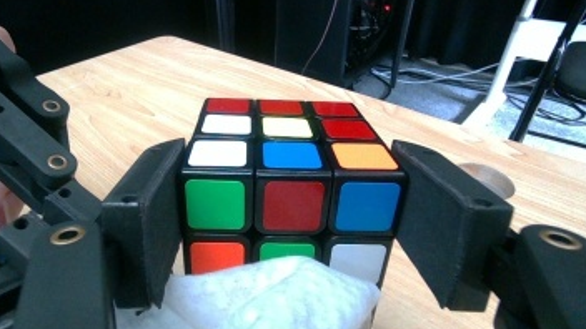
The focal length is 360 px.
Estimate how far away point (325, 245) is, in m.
0.09
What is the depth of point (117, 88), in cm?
48.2
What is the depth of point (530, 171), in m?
0.32
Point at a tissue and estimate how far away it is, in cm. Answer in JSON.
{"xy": [273, 301], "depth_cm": 8.0}
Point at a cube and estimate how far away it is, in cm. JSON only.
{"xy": [290, 176], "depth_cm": 7.7}
